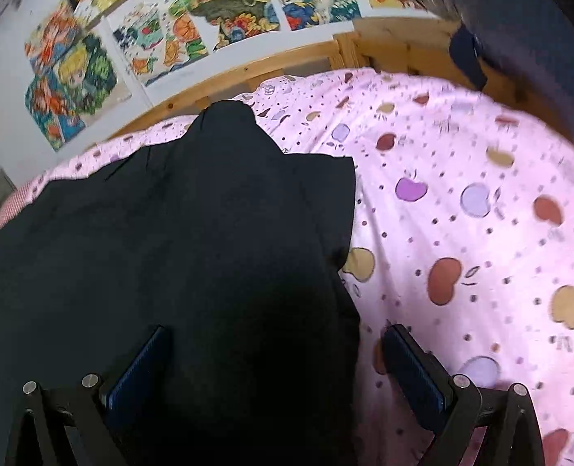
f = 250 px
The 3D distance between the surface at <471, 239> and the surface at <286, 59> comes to 81.1 cm.
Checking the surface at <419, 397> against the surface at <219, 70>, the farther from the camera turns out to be the surface at <219, 70>.
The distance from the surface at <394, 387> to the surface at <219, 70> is 91.7 cm.
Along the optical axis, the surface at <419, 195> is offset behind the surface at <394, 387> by 3.6 cm.
